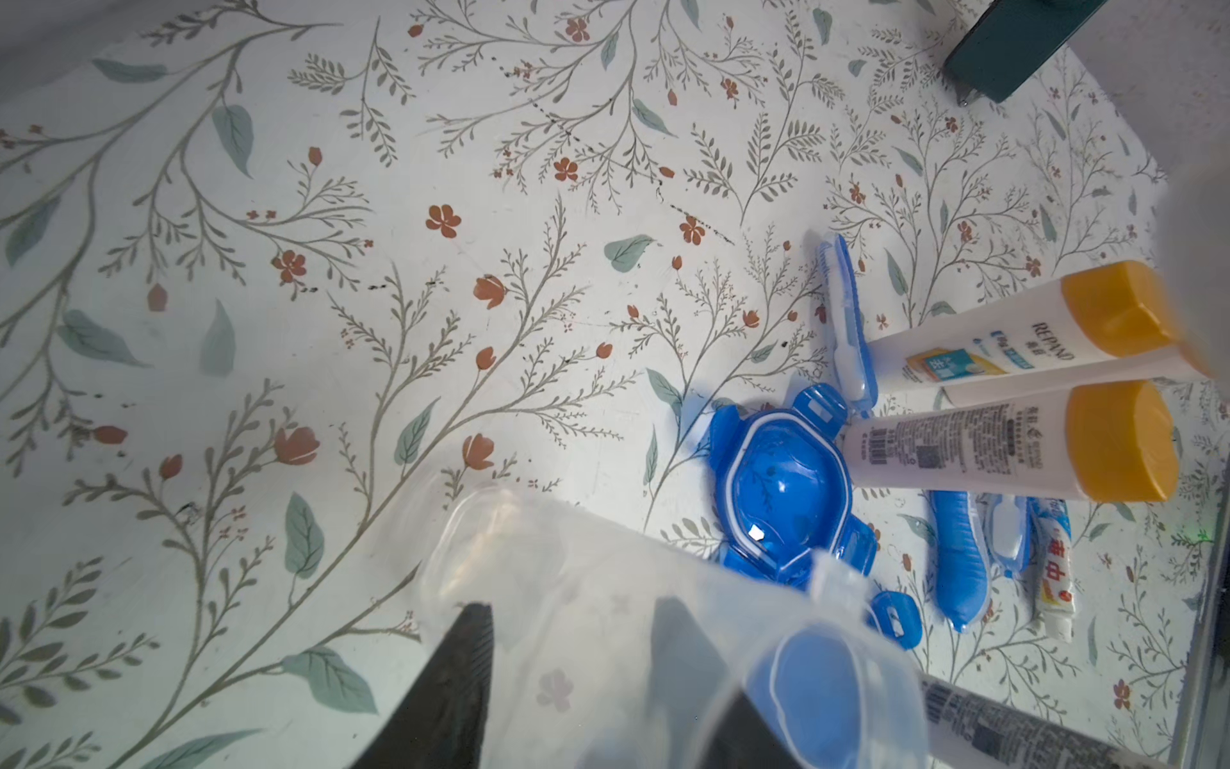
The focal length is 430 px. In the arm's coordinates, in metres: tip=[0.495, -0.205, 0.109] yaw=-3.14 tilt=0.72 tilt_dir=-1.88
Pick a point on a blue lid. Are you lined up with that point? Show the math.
Blue lid: pixel (775, 460)
Going straight down, the gripper lands at: (527, 549)
Error right in the picture ≈ 0.132 m
Error up in the picture ≈ 0.037 m
Picture right, in the arm's axes = (cos(yaw), sin(yaw)) = (cos(-3.14), sin(-3.14)) = (-1.000, -0.002)
Picture up, in the arm's axes = (-sin(yaw), cos(yaw)) = (0.002, -1.000)
Move = error right * picture right + error up * picture up = 0.132 * (-1.000, -0.002) + 0.037 * (0.002, -1.000) = (-0.132, -0.037) m
Target = tip + move = (0.495, -0.205) + (-0.132, -0.037) = (0.363, -0.242) m
Length of the move = sqrt((-0.132)^2 + (-0.037)^2) = 0.137 m
Lined up (within 0.02 m)? 0.137 >= 0.02, so no
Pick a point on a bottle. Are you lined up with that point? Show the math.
Bottle: pixel (1035, 322)
Going straight down, the gripper lands at: (527, 549)
Error right in the picture ≈ 0.214 m
Error up in the picture ≈ 0.093 m
Picture right, in the arm's axes = (cos(yaw), sin(yaw)) = (cos(-3.14), sin(-3.14)) = (-1.000, -0.002)
Picture up, in the arm's axes = (-sin(yaw), cos(yaw)) = (0.002, -1.000)
Move = error right * picture right + error up * picture up = 0.214 * (-1.000, -0.002) + 0.093 * (0.002, -1.000) = (-0.214, -0.093) m
Target = tip + move = (0.495, -0.205) + (-0.214, -0.093) = (0.281, -0.298) m
Length of the move = sqrt((-0.214)^2 + (-0.093)^2) = 0.233 m
Lined up (within 0.02 m)? 0.233 >= 0.02, so no
